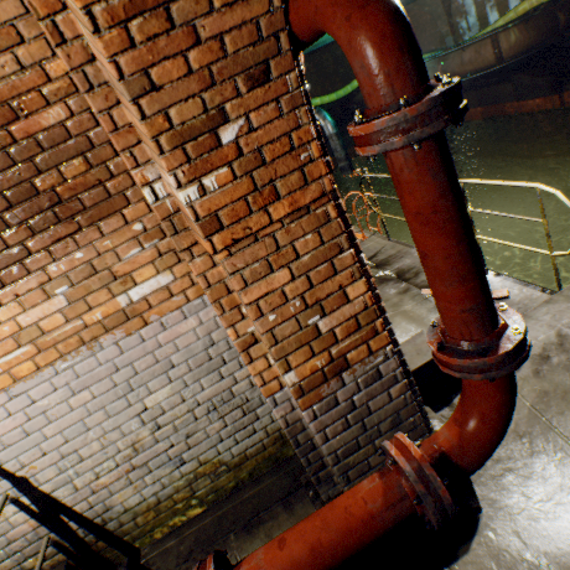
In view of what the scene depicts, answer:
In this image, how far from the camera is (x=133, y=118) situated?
1.62m

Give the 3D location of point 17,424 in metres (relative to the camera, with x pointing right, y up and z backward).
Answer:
(-1.73, -0.89, -2.55)

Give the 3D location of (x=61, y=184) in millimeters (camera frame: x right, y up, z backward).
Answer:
(-1243, 564, -2109)

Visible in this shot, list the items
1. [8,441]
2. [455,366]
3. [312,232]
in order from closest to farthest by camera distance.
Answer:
[455,366], [312,232], [8,441]

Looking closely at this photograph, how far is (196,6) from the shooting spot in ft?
4.30

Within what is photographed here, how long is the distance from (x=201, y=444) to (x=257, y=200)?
203 centimetres

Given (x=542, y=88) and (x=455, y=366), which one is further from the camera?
(x=542, y=88)

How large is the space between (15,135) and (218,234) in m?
1.16

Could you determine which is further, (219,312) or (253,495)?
(253,495)

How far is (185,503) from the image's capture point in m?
3.14

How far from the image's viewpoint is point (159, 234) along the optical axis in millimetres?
2434

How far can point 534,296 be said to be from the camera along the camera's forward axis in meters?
4.47

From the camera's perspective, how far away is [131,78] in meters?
1.38

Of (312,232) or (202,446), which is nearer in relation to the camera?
(312,232)

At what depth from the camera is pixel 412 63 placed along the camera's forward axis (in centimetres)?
123

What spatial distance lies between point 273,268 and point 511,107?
56.1ft

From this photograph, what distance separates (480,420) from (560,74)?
51.9 feet

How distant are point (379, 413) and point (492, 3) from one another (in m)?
19.8

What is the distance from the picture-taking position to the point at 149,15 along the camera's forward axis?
1.26 m

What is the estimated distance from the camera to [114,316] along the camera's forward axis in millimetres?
2524

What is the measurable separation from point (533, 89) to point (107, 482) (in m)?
17.0

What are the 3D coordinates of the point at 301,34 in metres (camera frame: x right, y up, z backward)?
(0.07, 1.02, -1.54)

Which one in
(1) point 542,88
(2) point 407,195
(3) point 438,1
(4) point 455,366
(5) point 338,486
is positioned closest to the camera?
(2) point 407,195
